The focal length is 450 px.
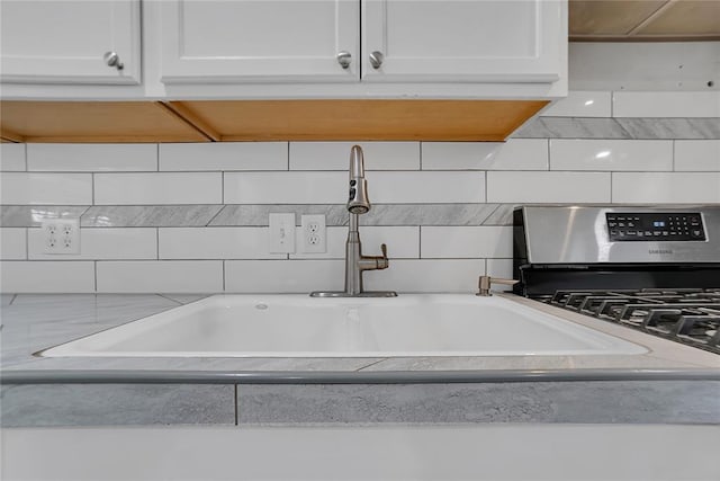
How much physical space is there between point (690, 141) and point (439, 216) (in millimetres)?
722

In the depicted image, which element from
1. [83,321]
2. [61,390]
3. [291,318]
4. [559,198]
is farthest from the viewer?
[559,198]

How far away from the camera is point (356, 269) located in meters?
1.06

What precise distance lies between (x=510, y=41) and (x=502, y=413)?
711 mm

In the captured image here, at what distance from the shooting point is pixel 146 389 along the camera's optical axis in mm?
474

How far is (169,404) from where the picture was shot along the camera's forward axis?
475 millimetres

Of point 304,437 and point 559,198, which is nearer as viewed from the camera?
point 304,437

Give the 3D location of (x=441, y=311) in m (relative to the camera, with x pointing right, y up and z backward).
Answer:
(0.19, -0.16, -1.03)

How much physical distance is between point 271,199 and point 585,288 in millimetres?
813

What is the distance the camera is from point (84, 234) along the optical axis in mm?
1187

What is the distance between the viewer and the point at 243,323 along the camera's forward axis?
3.32ft

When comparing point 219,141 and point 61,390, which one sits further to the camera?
point 219,141

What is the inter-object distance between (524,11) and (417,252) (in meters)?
0.60

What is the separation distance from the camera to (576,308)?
2.85 feet

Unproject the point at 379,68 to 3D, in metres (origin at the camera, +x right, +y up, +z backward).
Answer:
(0.04, 0.33, -0.87)

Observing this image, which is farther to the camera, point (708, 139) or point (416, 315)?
point (708, 139)

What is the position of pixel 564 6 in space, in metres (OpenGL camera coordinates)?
(0.40, 0.45, -0.87)

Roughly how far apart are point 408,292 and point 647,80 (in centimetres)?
87

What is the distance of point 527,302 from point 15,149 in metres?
1.34

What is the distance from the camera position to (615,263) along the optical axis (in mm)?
1074

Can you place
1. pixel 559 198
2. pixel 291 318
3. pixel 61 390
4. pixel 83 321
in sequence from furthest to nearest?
pixel 559 198, pixel 291 318, pixel 83 321, pixel 61 390

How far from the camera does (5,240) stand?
119 cm

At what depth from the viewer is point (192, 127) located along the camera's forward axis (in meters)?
1.06
